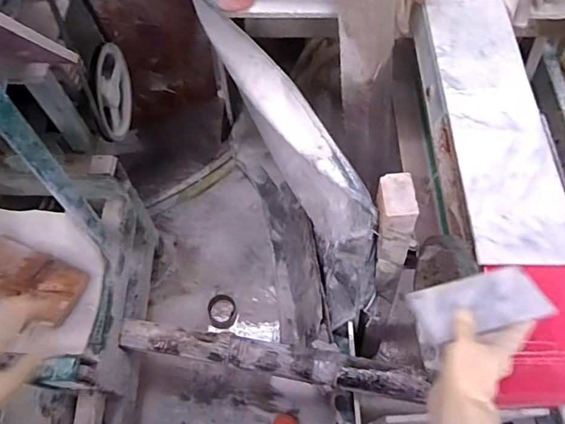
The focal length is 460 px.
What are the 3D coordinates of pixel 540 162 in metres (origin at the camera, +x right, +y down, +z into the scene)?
(0.391, -0.074, 0.703)

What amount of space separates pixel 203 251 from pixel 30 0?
2.565ft

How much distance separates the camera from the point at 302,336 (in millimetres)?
1264

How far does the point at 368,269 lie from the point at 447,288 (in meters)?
0.271

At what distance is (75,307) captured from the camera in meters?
0.930

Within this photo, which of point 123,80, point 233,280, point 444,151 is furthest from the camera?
point 233,280

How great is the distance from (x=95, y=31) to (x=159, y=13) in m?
0.343

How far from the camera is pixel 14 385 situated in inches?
18.72

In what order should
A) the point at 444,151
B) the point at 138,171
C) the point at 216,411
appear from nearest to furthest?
the point at 444,151
the point at 216,411
the point at 138,171

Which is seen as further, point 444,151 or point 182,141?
point 182,141

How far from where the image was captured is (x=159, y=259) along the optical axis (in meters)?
1.398

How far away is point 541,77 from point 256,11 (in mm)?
1103

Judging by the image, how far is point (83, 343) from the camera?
0.904m

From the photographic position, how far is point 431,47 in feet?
2.670

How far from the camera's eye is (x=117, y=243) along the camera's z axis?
1.022 meters

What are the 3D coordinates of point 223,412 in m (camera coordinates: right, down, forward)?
(-0.155, 0.522, 1.209)

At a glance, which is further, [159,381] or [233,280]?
[233,280]

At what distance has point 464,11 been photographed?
848 mm

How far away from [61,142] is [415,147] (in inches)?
30.18

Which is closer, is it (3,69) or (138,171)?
(3,69)

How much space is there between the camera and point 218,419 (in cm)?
120.2

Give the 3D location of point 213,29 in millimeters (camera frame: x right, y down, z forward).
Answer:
(-139, -367, 932)

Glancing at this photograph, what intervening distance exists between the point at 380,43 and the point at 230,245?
768mm
